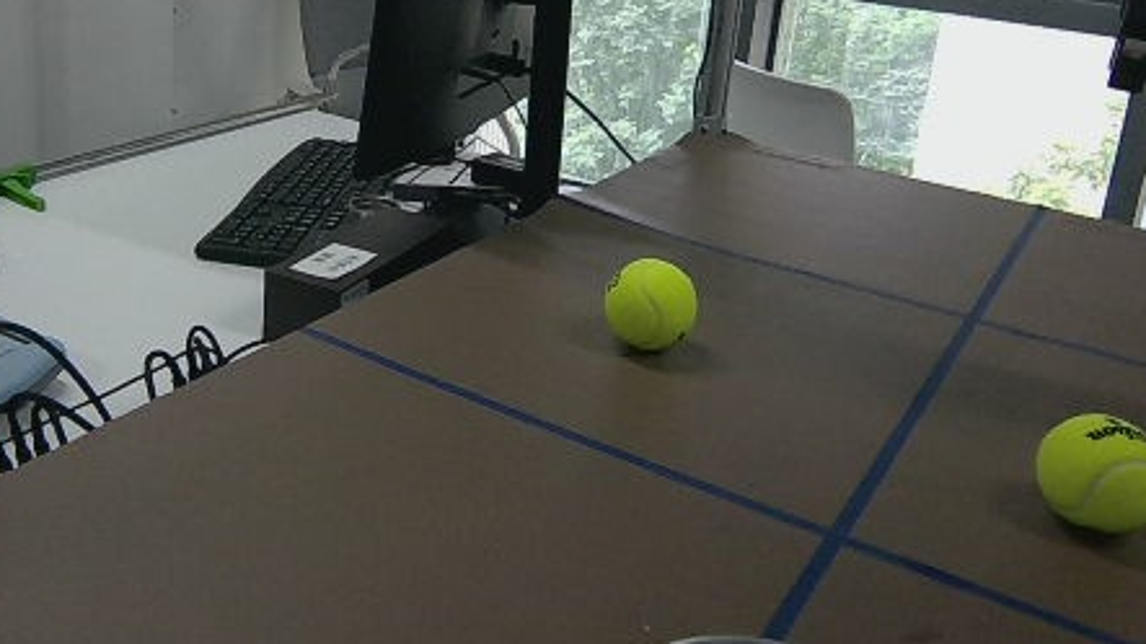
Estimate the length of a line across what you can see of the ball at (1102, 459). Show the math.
Actual span ≈ 6.6 cm
Edge pixels: (1102, 412), (1102, 528)
Apparent span = 528 − 412 = 116 px
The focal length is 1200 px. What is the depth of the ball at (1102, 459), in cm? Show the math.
Distance from the camera = focal length × actual span / apparent span = 1200 × 6.6 / 116 = 68.3 cm
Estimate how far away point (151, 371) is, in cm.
88.4
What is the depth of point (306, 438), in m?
0.748
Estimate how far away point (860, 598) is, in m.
0.630
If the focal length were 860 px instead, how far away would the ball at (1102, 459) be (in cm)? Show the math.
Distance from the camera = focal length × actual span / apparent span = 860 × 6.6 / 116 = 48.9 cm
